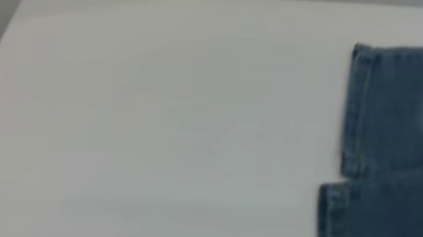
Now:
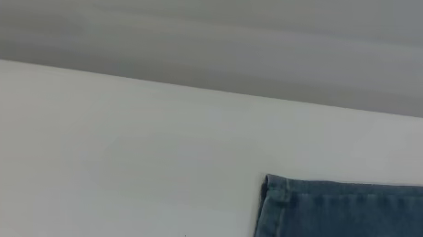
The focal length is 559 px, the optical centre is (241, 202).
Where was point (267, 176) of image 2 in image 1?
[357, 43]
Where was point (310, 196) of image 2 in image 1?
[390, 54]
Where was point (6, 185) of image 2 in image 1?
[173, 58]
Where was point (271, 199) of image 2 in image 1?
[360, 56]
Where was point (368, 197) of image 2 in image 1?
out of view
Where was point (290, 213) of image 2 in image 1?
[376, 66]
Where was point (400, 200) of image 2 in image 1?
out of view
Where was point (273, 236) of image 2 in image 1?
[364, 80]
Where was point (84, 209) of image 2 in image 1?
[226, 70]
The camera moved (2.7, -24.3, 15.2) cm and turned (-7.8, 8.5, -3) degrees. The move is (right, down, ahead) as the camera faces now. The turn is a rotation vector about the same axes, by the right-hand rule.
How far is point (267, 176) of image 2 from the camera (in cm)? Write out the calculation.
In image 1: (357, 43)
Lens distortion: small
Without the rotation = (357, 43) rotated by (7.8, -8.5, 3) degrees = (286, -34)
Disparity in y = -34 - 176 = -210 px
Pixels from centre = -34 - 202 = -236 px
Depth = (focal length × move down - pixels from centre × move ahead) / disparity = (559 × (-24.3) - (-236) × 15.2) / (-210) = (-13583.7 - (-3587.2)) / (-210) = -9996.5 / (-210) = 47.6 cm
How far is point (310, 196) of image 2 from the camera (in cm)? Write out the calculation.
In image 1: (390, 54)
Lens distortion: small
Without the rotation = (390, 54) rotated by (7.8, -8.5, 3) degrees = (318, -19)
Disparity in y = -19 - 196 = -215 px
Pixels from centre = -19 - 202 = -221 px
Depth = (focal length × move down - pixels from centre × move ahead) / disparity = (559 × (-24.3) - (-221) × 15.2) / (-215) = (-13583.7 - (-3359.2)) / (-215) = -10224.5 / (-215) = 47.6 cm
